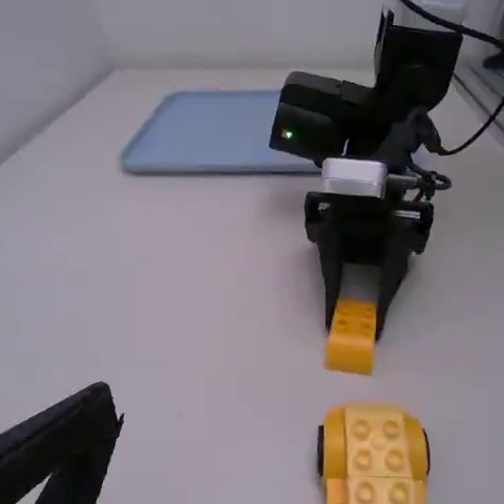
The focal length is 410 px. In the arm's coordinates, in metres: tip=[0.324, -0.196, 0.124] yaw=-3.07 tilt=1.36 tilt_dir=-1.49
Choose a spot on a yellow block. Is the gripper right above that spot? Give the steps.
Yellow block: at (350, 352)
Where the gripper would land: below the picture
Error right in the picture ≈ 0.017 m
Error up in the picture ≈ 0.129 m
Picture right, in the arm's axes = (cos(yaw), sin(yaw)) = (cos(-3.07), sin(-3.07)) = (-0.997, -0.072)
Picture up, in the arm's axes = (-sin(yaw), cos(yaw)) = (0.072, -0.997)
Move = error right × picture right + error up × picture up = 0.017 × (-0.997, -0.072) + 0.129 × (0.072, -0.997) = (-0.008, -0.130) m
Goal = tip + move = (0.324, -0.196) + (-0.008, -0.130) = (0.316, -0.326) m
Length of the move = √((-0.008)² + (-0.130)²) = 0.130 m
Lined up (within 0.02 m)? 0.130 ≥ 0.02, so no
